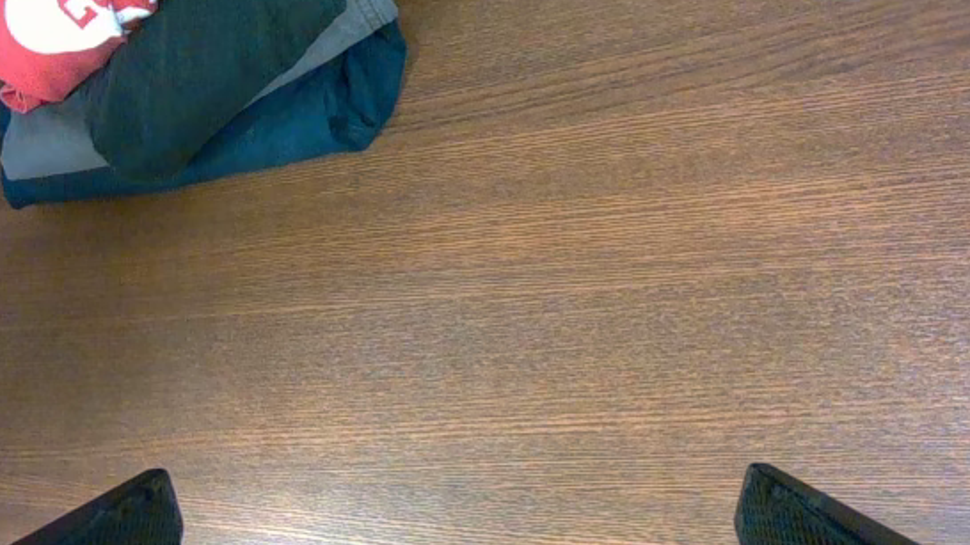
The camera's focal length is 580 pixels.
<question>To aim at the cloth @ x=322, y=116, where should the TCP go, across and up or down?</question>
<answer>Left 8.3cm / up 1.7cm.</answer>
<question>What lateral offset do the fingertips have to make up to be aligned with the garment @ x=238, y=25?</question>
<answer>Left 11.0cm.</answer>
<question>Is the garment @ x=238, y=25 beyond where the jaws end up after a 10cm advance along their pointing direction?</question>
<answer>Yes.</answer>
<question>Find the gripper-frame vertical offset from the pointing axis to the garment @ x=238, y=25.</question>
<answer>Up 6.7cm.</answer>
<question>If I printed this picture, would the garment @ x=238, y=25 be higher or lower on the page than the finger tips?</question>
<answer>Higher.</answer>
